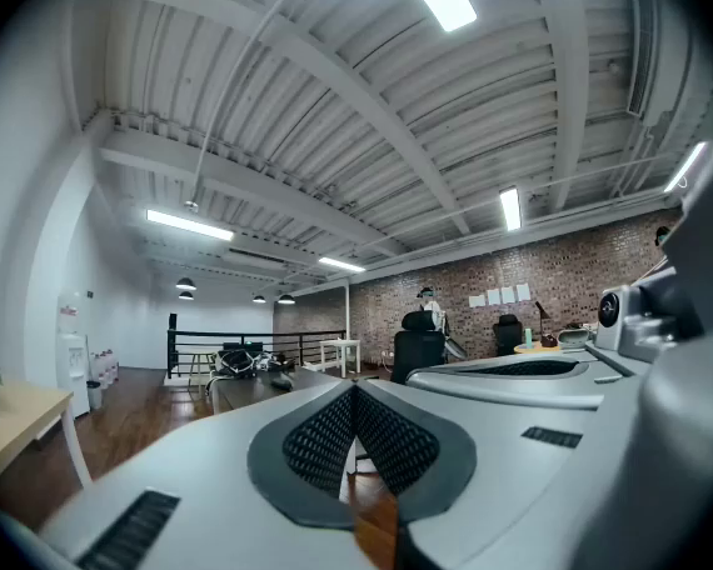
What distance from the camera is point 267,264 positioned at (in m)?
4.326

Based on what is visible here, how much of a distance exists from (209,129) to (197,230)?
153.0 centimetres

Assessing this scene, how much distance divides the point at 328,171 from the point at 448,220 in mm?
2348

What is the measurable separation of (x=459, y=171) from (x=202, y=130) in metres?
2.985

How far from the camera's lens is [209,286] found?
17.994 feet

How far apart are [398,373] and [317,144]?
7.745 feet

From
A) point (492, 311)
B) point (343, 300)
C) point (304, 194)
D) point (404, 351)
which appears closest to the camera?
point (404, 351)

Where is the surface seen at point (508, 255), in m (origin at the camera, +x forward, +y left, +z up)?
(3.024, -2.885, 0.541)

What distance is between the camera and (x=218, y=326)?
5566 mm

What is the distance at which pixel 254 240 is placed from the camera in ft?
11.880

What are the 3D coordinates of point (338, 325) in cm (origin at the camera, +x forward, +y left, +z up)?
(568.2, 55.1, -124.3)

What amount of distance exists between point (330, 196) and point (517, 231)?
3.383 metres

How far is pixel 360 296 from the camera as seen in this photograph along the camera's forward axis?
5316mm

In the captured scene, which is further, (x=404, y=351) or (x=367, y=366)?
(x=367, y=366)

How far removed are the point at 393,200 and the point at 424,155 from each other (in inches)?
42.70

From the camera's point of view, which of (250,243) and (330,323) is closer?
(250,243)

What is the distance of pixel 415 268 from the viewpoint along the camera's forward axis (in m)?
4.315

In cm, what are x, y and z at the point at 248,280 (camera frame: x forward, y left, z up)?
(603.8, 375.2, 13.7)

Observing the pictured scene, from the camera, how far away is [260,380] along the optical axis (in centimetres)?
121.0

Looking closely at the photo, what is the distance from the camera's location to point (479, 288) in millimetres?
3332

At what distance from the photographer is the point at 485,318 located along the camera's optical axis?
3.169m

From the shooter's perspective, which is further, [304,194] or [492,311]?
[492,311]

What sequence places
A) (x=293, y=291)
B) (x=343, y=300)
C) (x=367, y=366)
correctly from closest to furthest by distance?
(x=367, y=366) → (x=343, y=300) → (x=293, y=291)
